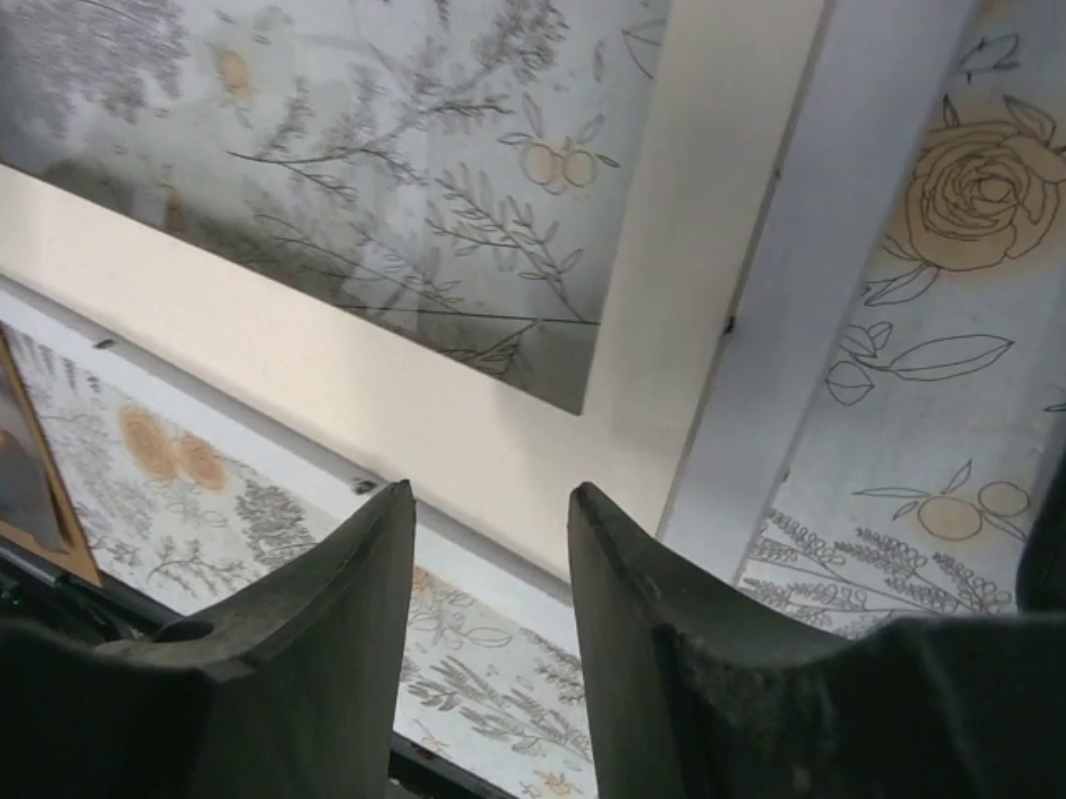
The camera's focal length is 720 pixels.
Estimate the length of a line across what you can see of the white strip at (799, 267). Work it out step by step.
True span: about 1.8 cm
Opposite edges: (756, 249), (854, 290)
Span in pixels = sqrt((854 - 756)^2 + (290 - 249)^2) = 106 px
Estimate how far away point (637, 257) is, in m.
0.15
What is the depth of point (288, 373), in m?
0.23
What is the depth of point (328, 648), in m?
0.07
